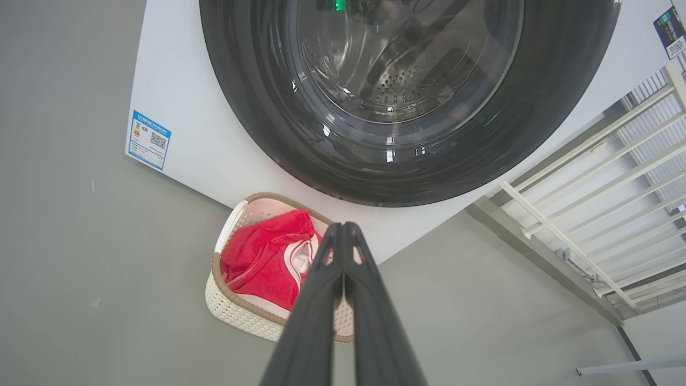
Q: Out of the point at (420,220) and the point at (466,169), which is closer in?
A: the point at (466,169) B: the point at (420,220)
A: A
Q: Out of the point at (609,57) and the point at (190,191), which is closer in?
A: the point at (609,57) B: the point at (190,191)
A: A
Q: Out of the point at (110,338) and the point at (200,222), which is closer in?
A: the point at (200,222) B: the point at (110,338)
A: B
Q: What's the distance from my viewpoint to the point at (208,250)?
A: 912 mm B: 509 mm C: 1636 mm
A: B
